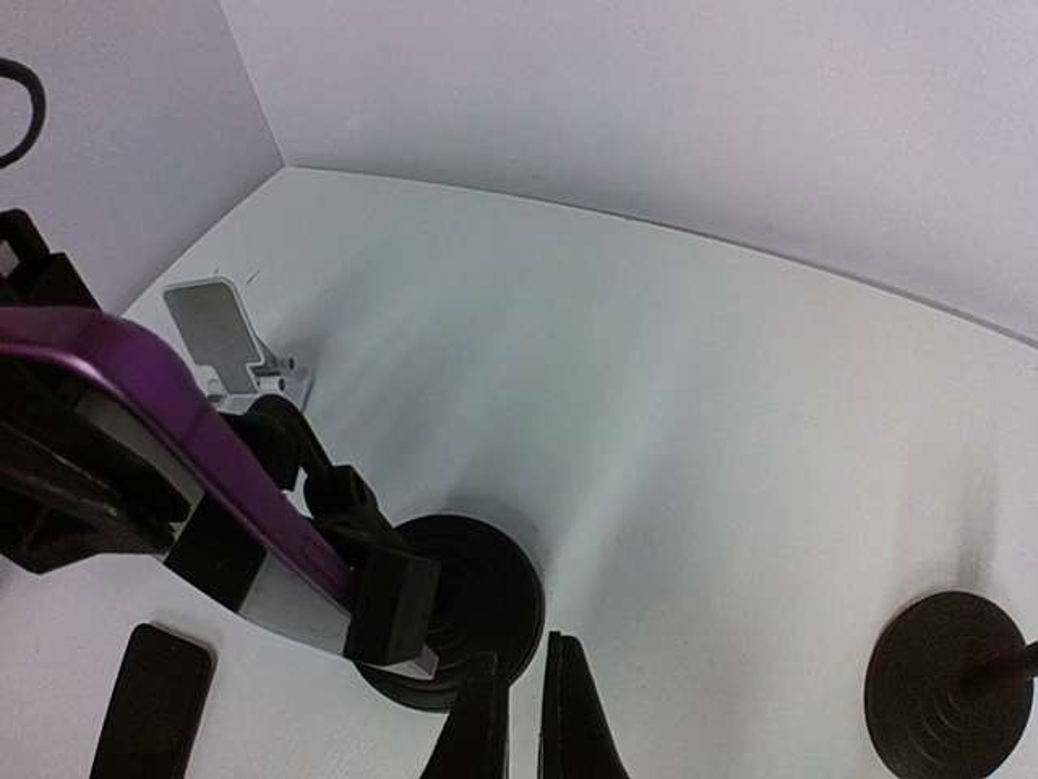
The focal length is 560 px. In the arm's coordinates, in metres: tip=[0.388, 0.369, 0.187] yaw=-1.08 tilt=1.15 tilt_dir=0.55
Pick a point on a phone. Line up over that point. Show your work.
Phone: pixel (164, 408)
Going straight down, the gripper lands at: (561, 735)
Error right in the image ≈ -0.028 m
Error up in the image ≈ 0.015 m
Image right, in the arm's axes = (cos(yaw), sin(yaw)) = (cos(-1.08), sin(-1.08)) = (0.471, -0.882)
Image up, in the arm's axes = (-sin(yaw), cos(yaw)) = (0.882, 0.471)
Move = error right × image right + error up × image up = -0.028 × (0.471, -0.882) + 0.015 × (0.882, 0.471) = (0.000, 0.032) m
Target = tip + move = (0.388, 0.369) + (0.000, 0.032) = (0.388, 0.401) m
Distance to move = √(0.000² + 0.032²) = 0.032 m
Already lined up (within 0.02 m)? 0.032 ≥ 0.02, so no
